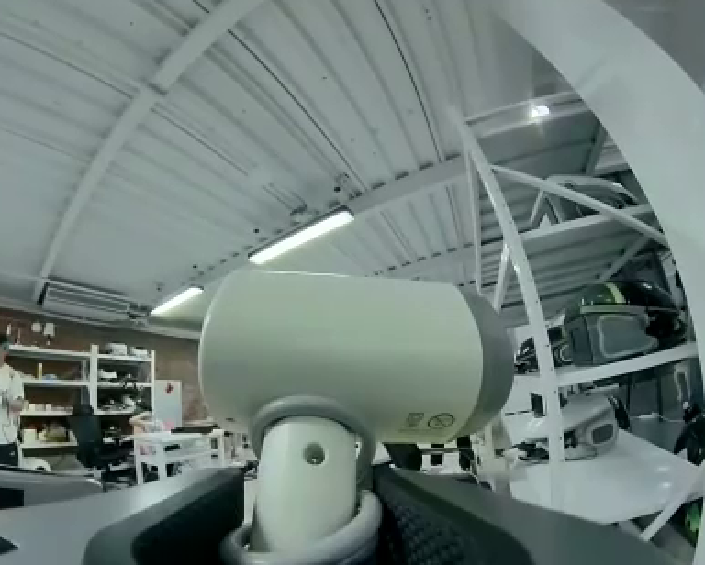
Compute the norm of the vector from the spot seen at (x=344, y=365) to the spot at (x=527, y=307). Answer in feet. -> 2.6
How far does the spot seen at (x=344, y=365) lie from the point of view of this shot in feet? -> 0.3
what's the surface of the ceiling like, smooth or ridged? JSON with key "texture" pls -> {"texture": "ridged"}
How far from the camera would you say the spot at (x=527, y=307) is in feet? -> 2.4
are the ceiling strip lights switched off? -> No, the strip lights are on.
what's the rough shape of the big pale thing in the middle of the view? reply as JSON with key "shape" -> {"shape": "cylinder"}
